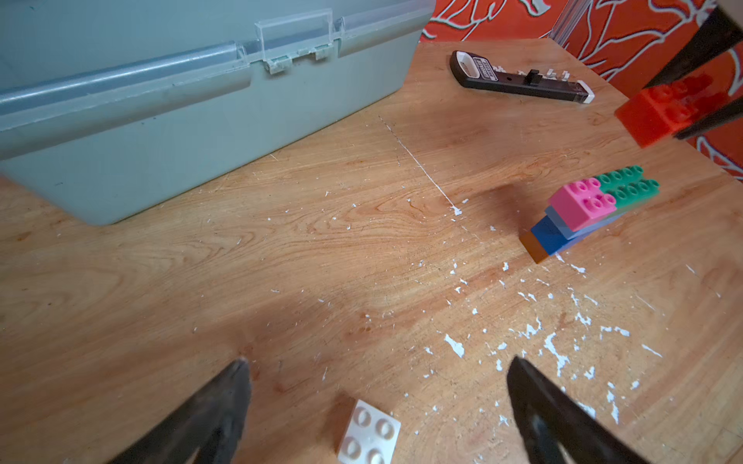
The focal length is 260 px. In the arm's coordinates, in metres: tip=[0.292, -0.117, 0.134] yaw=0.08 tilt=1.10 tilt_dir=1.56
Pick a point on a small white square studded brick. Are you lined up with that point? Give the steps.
Small white square studded brick: at (369, 431)
Where the gripper would land if lowered vertically: (350, 397)
Error right in the image ≈ 0.013 m
Error up in the image ≈ -0.019 m
Image right, in the arm's axes = (cos(yaw), sin(yaw)) = (cos(0.08), sin(0.08)) = (0.997, 0.080)
Image up, in the arm's axes = (-sin(yaw), cos(yaw)) = (-0.080, 0.997)
Move = error right * image right + error up * image up = 0.013 * (0.997, 0.080) + (-0.019) * (-0.080, 0.997) = (0.014, -0.018) m
Target = tip + move = (0.292, -0.117) + (0.014, -0.018) = (0.306, -0.135) m
Distance to move = sqrt(0.014^2 + (-0.018)^2) = 0.023 m
Lined up (within 0.02 m)? 0.023 >= 0.02, so no
